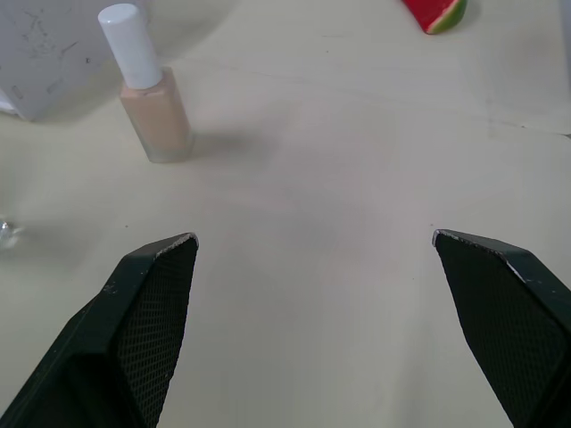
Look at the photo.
[request] Of the two, the surface at [143, 322] and the surface at [56, 108], which is closest to the camera?
[reply] The surface at [143, 322]
[request] Of the two, the surface at [12, 94] and the surface at [137, 270], which is closest to the camera?
[reply] The surface at [137, 270]
[request] Of the two, the surface at [456, 280] and the surface at [550, 281], which is closest to the camera?
[reply] The surface at [550, 281]
[request] the camera and the surface at [541, 383] more than 10 cm apart? Write 1 for yes and 0 for no.
[reply] 0
[request] need distance the surface at [550, 281] to the surface at [137, 270]
[reply] Roughly 7.9 cm
